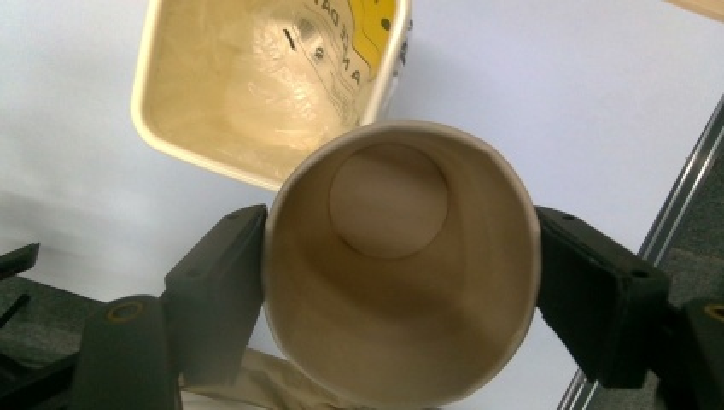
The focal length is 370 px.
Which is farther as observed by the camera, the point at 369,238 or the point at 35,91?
the point at 35,91

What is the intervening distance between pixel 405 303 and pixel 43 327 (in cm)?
164.7

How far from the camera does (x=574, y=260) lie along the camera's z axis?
0.074 metres

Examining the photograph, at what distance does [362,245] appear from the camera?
0.535ft

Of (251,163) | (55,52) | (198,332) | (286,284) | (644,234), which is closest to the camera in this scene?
(198,332)

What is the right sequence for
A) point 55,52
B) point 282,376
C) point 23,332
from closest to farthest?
point 55,52, point 282,376, point 23,332

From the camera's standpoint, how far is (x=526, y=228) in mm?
81

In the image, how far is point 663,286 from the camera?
6.2 centimetres

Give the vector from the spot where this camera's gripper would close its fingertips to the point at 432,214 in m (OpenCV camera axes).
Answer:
(0.022, -0.005, 0.048)

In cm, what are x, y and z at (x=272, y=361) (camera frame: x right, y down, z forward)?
(-10.8, 19.1, 45.4)

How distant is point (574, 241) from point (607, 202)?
0.391m

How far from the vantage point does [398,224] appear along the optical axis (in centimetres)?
16.1

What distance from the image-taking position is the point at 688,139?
380 millimetres

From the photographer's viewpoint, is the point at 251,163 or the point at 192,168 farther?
the point at 192,168

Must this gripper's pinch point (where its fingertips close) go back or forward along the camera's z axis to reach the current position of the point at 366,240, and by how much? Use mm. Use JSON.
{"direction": "forward", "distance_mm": 50}

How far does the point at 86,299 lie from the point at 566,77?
4.935 ft

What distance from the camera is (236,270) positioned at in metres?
0.072

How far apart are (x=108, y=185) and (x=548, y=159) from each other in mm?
474

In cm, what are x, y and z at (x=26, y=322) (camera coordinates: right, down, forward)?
(-114.8, 39.9, 126.5)

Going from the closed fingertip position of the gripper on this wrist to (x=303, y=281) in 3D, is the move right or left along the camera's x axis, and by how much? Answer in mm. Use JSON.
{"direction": "left", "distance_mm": 24}

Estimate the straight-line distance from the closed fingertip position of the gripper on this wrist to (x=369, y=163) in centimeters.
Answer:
4.9

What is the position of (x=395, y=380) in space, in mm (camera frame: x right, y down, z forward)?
(8, 40, 85)

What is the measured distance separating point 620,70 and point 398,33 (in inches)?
10.95

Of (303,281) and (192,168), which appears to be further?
(192,168)

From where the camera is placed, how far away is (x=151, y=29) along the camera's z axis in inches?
9.28

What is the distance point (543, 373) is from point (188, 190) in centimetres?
46.3

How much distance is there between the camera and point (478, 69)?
0.371 m
